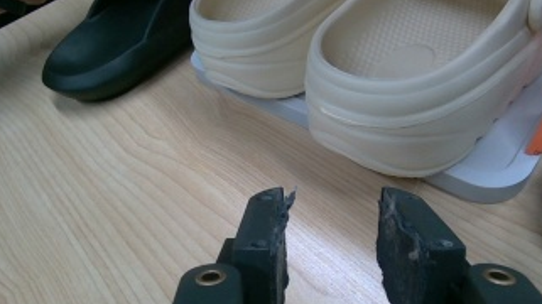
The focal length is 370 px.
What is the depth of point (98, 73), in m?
0.265
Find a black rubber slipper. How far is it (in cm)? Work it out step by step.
Position in the image: (130, 34)
Opposite edges: (56, 48), (186, 48)
Span in pixels = 186 − 56 = 130 px
True span ≈ 10.1 cm
Distance = focal length × true span / span in pixels = 370 × 10.1 / 130 = 28.7 cm
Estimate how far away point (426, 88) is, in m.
0.140
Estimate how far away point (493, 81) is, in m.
0.153
